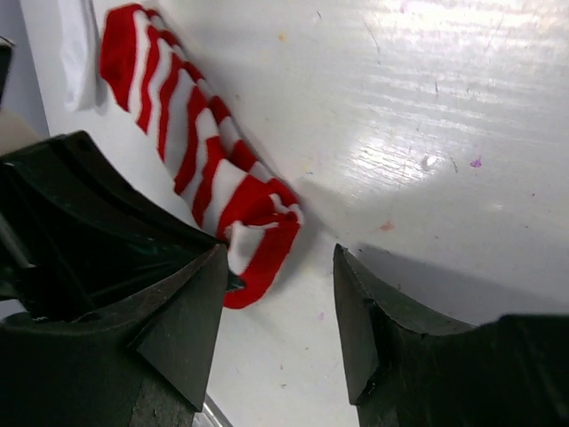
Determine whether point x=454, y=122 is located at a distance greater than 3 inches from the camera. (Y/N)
Y

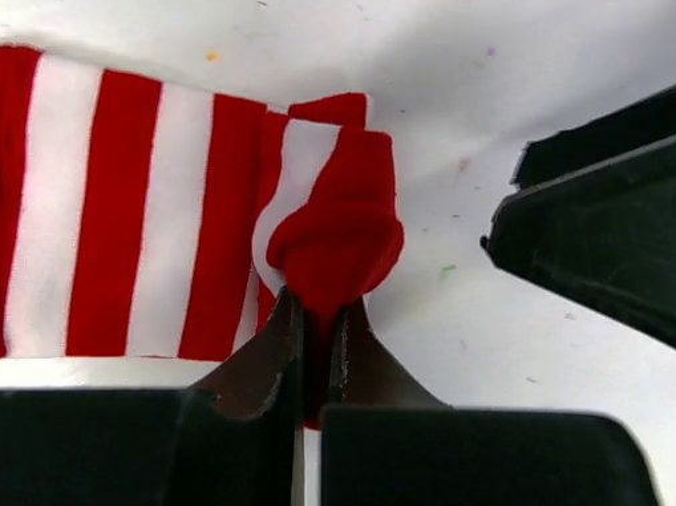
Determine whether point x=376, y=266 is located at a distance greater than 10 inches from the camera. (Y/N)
N

